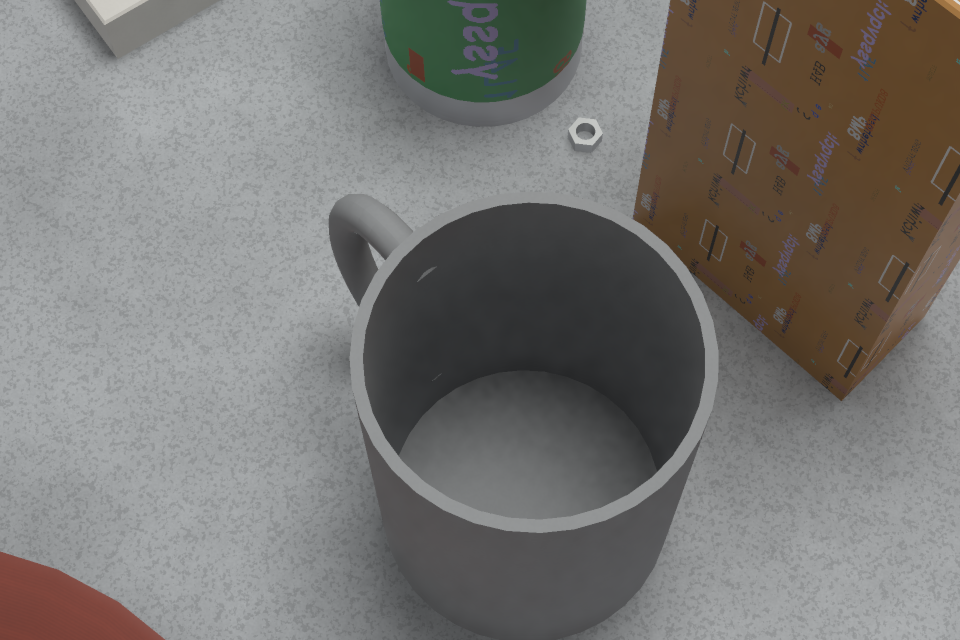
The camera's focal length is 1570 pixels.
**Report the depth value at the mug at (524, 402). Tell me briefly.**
I'd estimate 464 mm.

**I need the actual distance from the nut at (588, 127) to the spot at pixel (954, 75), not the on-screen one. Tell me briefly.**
That's roughly 193 mm.

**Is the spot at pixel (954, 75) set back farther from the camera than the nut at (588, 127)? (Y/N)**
N.

